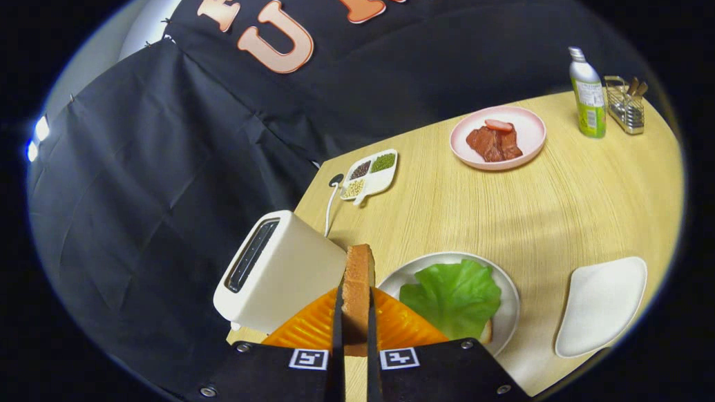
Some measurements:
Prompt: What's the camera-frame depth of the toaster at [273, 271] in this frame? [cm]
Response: It's roughly 28.1cm from the lens.

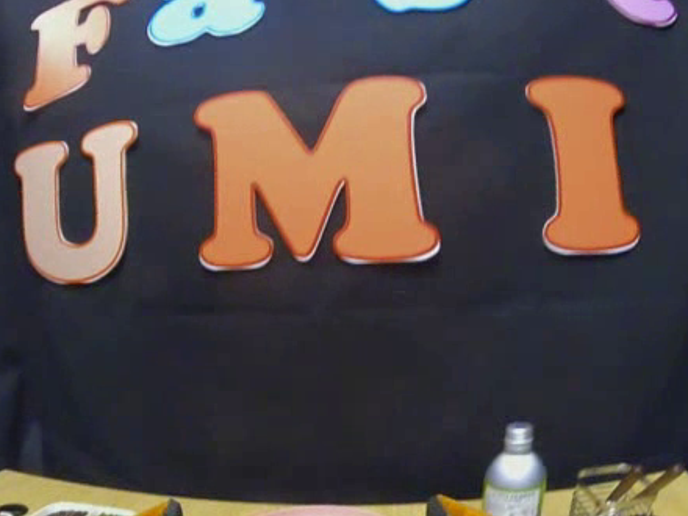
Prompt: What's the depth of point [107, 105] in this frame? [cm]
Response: It's roughly 91.1cm from the lens.

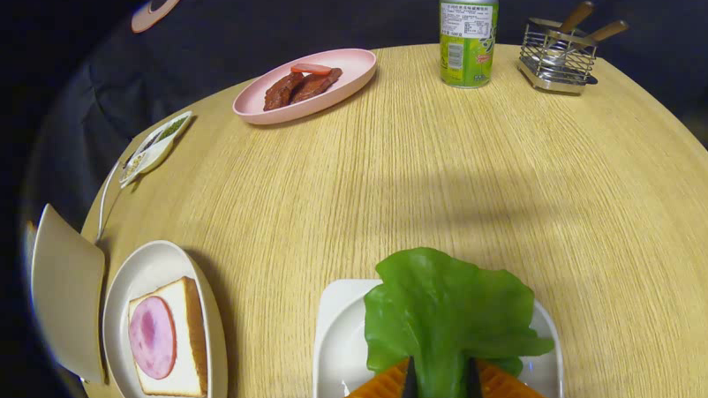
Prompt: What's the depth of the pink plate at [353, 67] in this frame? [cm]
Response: It's roughly 41.3cm from the lens.

